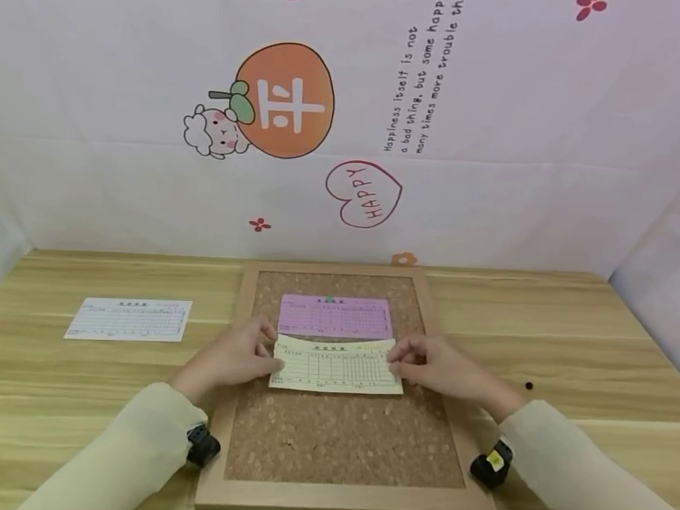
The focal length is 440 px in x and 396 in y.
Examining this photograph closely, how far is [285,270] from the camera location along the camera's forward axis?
2.366ft

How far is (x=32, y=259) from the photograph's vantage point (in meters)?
0.71

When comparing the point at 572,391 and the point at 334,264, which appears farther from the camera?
the point at 334,264

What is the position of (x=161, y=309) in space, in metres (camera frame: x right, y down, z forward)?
(-0.268, 0.091, 0.640)

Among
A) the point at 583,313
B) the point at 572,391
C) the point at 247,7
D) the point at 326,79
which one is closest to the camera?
the point at 247,7

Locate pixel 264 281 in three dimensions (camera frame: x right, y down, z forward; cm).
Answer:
(-12.1, 4.8, 69.5)

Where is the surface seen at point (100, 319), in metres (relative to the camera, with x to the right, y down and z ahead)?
(-0.346, 0.105, 0.611)

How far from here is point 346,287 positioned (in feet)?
2.29

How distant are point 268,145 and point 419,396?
40.5cm

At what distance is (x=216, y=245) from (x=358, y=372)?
338mm

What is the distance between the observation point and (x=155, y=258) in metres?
0.74

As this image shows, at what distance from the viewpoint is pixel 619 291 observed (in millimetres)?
785

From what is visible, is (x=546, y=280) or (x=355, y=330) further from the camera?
(x=546, y=280)

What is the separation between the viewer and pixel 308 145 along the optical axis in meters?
0.58

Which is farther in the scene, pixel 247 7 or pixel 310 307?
pixel 310 307

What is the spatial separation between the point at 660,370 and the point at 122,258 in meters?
0.84

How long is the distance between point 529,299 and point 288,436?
1.491 ft

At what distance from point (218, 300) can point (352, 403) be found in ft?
0.90

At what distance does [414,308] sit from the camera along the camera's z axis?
67.5 cm

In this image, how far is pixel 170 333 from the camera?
1.984 feet

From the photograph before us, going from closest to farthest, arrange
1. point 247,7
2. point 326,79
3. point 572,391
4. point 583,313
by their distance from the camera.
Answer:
point 247,7
point 326,79
point 572,391
point 583,313

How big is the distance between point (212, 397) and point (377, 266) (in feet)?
1.17

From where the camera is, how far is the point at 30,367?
544mm
